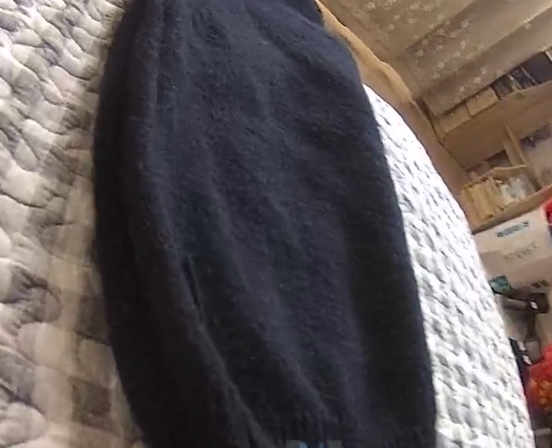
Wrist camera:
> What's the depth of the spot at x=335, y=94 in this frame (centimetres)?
39.5 cm
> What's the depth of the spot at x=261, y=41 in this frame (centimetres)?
38.5 cm
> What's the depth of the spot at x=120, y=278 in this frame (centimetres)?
18.5 cm
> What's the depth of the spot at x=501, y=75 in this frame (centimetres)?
236.6 cm
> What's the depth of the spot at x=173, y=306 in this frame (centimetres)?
17.5 cm
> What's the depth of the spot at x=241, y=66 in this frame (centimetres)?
33.8 cm
